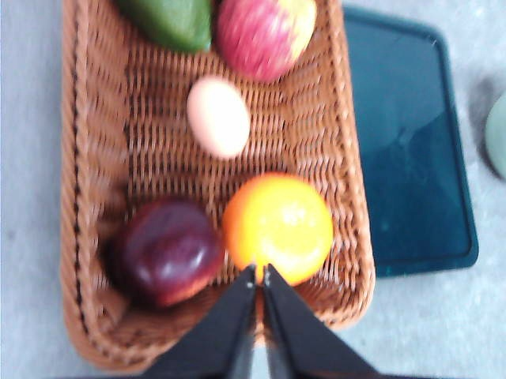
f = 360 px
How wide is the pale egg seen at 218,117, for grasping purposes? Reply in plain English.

A grasp on the pale egg seen at 218,117 requires a jaw opening of about 4.3 centimetres.

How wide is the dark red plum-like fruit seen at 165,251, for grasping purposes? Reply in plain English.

A grasp on the dark red plum-like fruit seen at 165,251 requires a jaw opening of about 6.3 centimetres.

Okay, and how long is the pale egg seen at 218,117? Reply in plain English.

The physical length of the pale egg seen at 218,117 comes to roughly 6.1 centimetres.

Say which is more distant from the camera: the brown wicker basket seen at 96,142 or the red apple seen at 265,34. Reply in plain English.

Of the brown wicker basket seen at 96,142 and the red apple seen at 265,34, the more distant from the viewpoint is the red apple.

